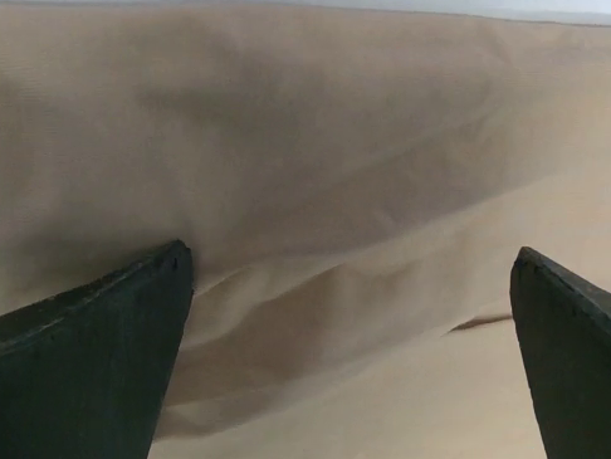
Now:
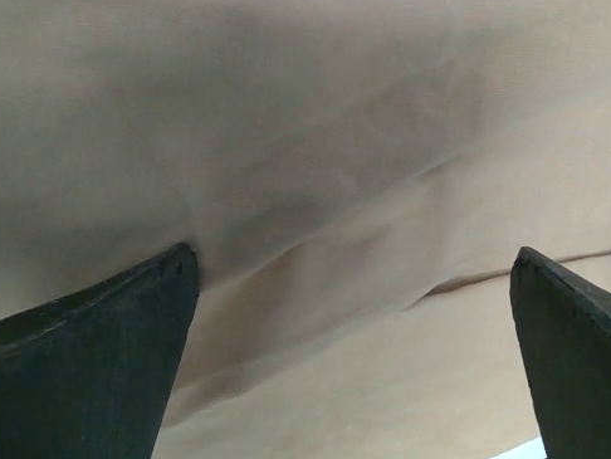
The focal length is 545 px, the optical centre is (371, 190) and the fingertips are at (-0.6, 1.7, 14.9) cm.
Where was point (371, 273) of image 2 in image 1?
[397, 306]
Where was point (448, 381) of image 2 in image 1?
[459, 417]
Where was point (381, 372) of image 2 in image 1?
[398, 403]
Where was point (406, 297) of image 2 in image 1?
[429, 333]
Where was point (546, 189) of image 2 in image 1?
[562, 239]
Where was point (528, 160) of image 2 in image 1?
[546, 213]
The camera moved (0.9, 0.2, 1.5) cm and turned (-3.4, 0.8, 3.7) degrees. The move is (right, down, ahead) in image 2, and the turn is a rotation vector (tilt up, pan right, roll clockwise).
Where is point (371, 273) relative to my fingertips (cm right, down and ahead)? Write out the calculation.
Same point in image 1: (397, 306)
Lens distortion: small
Without the rotation = (397, 306) rotated by (3.4, -0.8, -3.7) degrees = (395, 271)
Parallax in x = 395 - 371 = 24 px
Pixels from centre = 395 - 371 = 24 px
Depth = (focal length * move right - pixels from centre * move ahead) / parallax = (545 * 0.9 - 24 * 1.5) / 24 = (490.5 - 36) / 24 = 454.5 / 24 = 18.9 cm
Right of the camera = (x - centre x) * depth / focal length = (371 - 371) * 18.9 / 545 = 0.0 cm
Down from the camera = (y - centre y) * depth / focal length = (273 - 190) * 18.9 / 545 = 2.9 cm
From the fingertips = (right, down, depth) - fingertips = (0.0, 2.9, 18.9) - (-0.6, 1.7, 14.9) = (0.6, 1.2, 4.0) cm
Between the fingers? no
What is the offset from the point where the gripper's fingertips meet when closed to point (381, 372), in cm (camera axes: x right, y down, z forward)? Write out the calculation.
Same point in image 1: (398, 403)
Lens distortion: small
Without the rotation = (398, 403) rotated by (3.4, -0.8, -3.7) degrees = (402, 365)
Parallax in x = 402 - 381 = 21 px
Pixels from centre = 402 - 371 = 31 px
Depth = (focal length * move right - pixels from centre * move ahead) / parallax = (545 * 0.9 - 31 * 1.5) / 21 = (490.5 - 46.5) / 21 = 444 / 21 = 21.1 cm
Right of the camera = (x - centre x) * depth / focal length = (381 - 371) * 21.1 / 545 = 0.4 cm
Down from the camera = (y - centre y) * depth / focal length = (372 - 190) * 21.1 / 545 = 7.0 cm
From the fingertips = (right, down, depth) - fingertips = (0.4, 7.0, 21.1) - (-0.6, 1.7, 14.9) = (1.0, 5.3, 6.2) cm
Between the fingers? no
